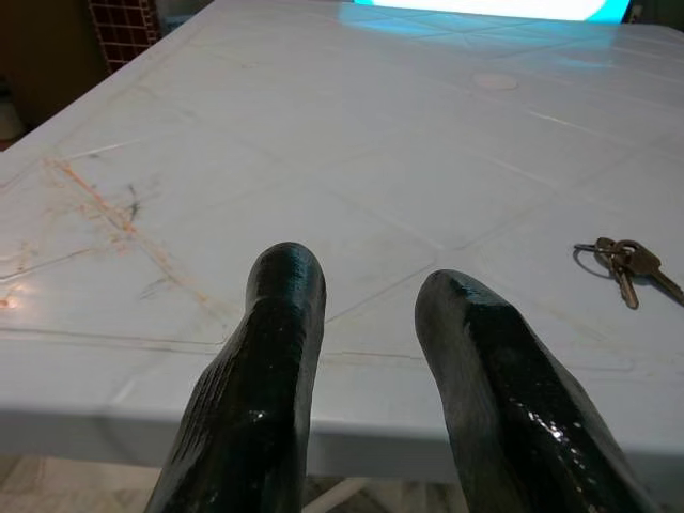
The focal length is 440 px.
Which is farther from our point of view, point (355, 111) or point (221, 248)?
point (355, 111)

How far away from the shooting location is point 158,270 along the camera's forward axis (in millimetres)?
224

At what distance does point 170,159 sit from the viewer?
1.024 ft

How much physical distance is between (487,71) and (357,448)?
0.449 metres

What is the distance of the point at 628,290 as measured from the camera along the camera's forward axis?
0.706ft

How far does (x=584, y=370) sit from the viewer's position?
0.185 metres

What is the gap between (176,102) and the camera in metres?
0.395

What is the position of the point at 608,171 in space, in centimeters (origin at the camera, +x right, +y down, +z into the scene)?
(19.1, -6.0, 31.7)

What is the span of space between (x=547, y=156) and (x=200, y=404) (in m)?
0.334

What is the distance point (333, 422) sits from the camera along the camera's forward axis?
0.541 feet

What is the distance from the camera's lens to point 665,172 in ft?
1.043

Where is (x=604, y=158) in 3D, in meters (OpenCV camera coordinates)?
(0.196, -0.072, 0.331)

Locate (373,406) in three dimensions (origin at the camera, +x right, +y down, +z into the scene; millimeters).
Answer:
(11, 59, 170)

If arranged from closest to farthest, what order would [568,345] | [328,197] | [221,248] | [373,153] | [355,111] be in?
[568,345], [221,248], [328,197], [373,153], [355,111]

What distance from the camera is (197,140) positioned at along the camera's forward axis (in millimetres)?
337

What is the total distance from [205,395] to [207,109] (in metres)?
0.364

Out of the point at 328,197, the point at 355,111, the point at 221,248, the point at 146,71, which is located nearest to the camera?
the point at 221,248

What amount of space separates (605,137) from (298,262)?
1.192ft

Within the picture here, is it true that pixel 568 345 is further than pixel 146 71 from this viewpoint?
No

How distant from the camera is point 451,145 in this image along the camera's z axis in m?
0.340

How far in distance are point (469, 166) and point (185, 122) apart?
230 mm

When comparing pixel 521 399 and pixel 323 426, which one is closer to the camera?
pixel 521 399

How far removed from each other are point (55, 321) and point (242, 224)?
0.103 m
